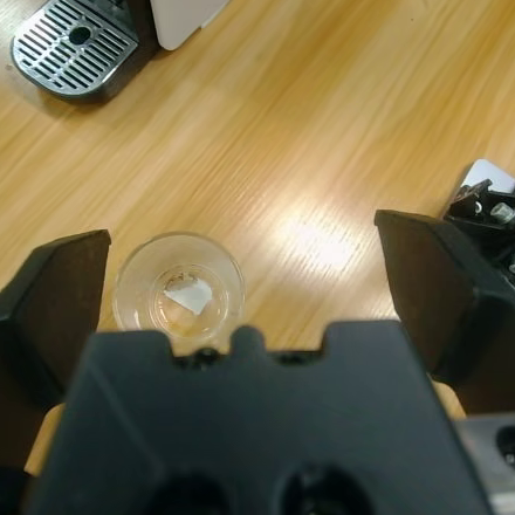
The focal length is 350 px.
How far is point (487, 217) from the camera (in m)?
0.279
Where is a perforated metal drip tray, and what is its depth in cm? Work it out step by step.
Location: (69, 52)
Edges: (27, 21), (108, 77)
Span in pixels = √((108 - 27)² + (77 - 21)²) = 98 px
Actual span ≈ 8.2 cm
Distance from the camera = focal length · actual span / span in pixels = 350 · 8.2 / 98 = 29.3 cm
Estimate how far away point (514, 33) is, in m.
0.348
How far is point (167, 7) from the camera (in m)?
0.260
